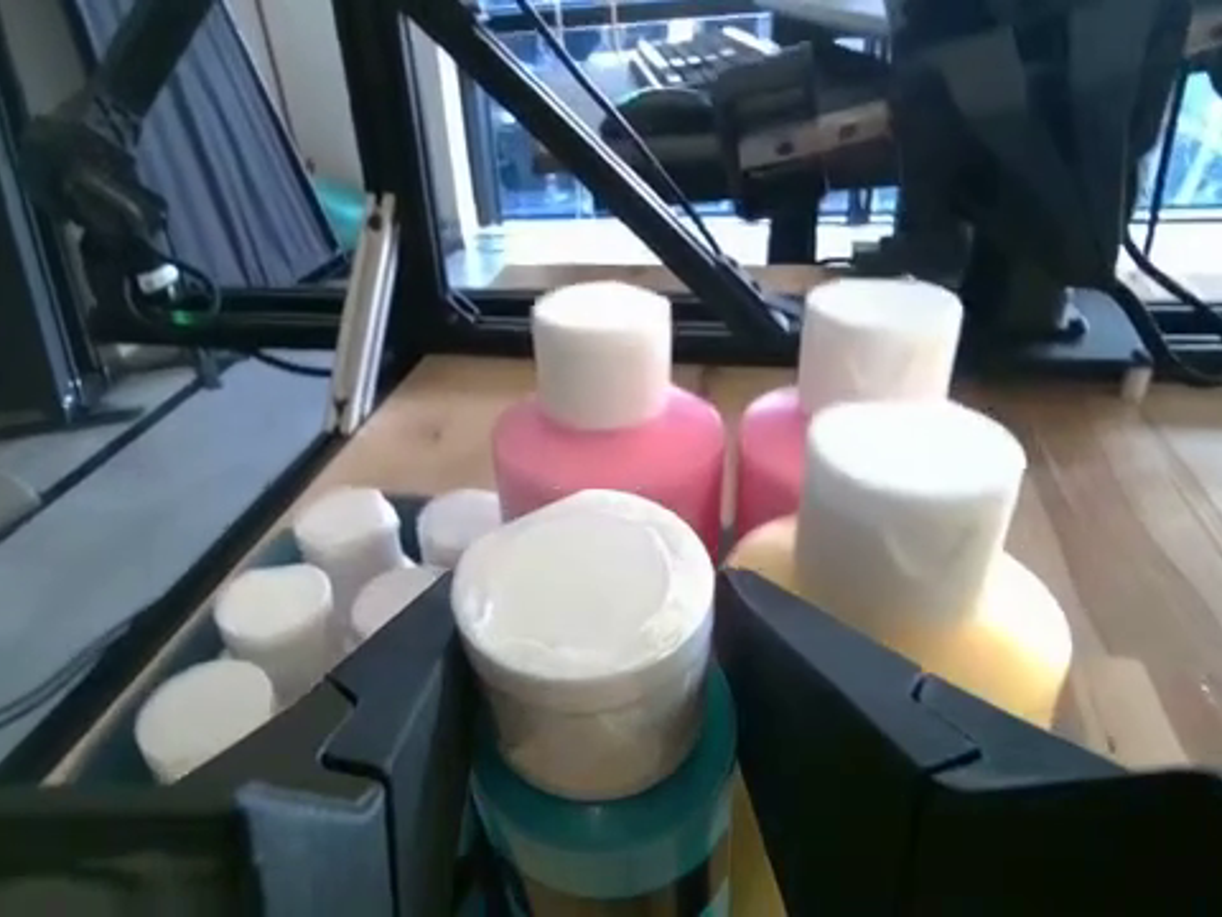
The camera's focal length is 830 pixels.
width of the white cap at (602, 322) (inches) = 1.1
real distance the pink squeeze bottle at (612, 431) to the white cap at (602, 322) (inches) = 0.9
